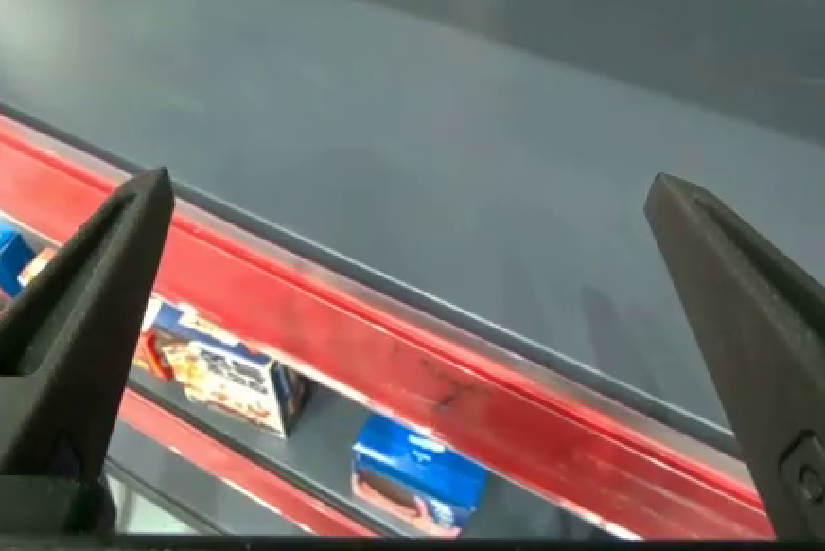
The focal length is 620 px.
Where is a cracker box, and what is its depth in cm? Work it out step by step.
Pixel: (417, 478)
Edges: (355, 445), (473, 510)
Size in pixels = √((473 - 355)² + (510 - 445)²) = 135 px
Physical size ≈ 9.4 cm
Depth = focal length · physical size / size in pixels = 620 · 9.4 / 135 = 43.2 cm
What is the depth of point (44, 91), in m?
0.277
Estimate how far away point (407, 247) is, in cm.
23.6
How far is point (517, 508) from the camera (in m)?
0.534
